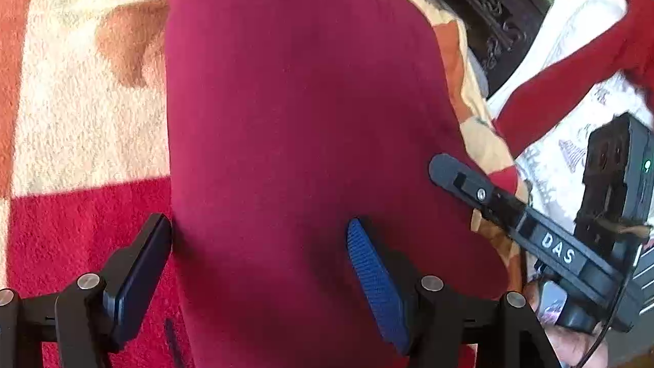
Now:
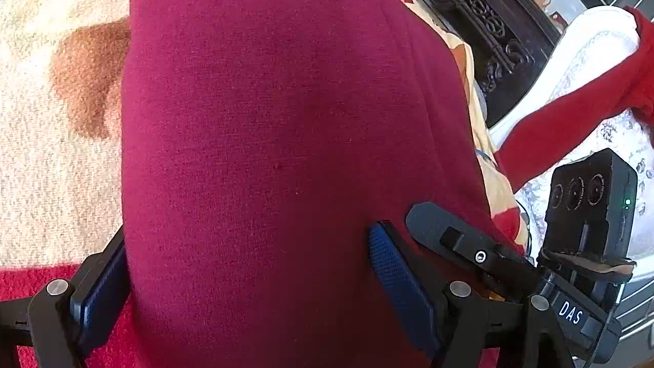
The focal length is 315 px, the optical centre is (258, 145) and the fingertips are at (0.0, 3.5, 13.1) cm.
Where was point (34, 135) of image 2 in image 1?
[84, 87]
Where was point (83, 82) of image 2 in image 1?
[123, 45]
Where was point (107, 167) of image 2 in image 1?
[145, 108]
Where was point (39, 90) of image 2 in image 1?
[87, 53]
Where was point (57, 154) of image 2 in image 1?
[104, 100]
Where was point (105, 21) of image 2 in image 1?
[139, 0]
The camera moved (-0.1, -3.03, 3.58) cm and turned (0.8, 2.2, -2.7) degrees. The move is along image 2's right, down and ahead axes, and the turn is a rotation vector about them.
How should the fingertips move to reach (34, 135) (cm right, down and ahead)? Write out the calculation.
Match in image 1: (84, 87)
Lens distortion: too large to triangulate
Depth ≈ 11.4 cm
Right of the camera ≈ -9.9 cm
Down from the camera ≈ -0.4 cm
From the fingertips = (right, down, depth) − fingertips = (-9.9, -0.4, 11.4) − (0.0, 3.5, 13.1) = (-9.9, -3.9, -1.7) cm
Between the fingers? no
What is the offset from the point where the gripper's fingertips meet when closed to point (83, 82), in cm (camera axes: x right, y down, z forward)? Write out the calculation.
Match in image 1: (123, 45)
Lens distortion: too large to triangulate
Depth ≈ 12.7 cm
Right of the camera ≈ -8.0 cm
Down from the camera ≈ -2.9 cm
From the fingertips = (right, down, depth) − fingertips = (-8.0, -2.9, 12.7) − (0.0, 3.5, 13.1) = (-8.0, -6.4, -0.4) cm
Between the fingers? no
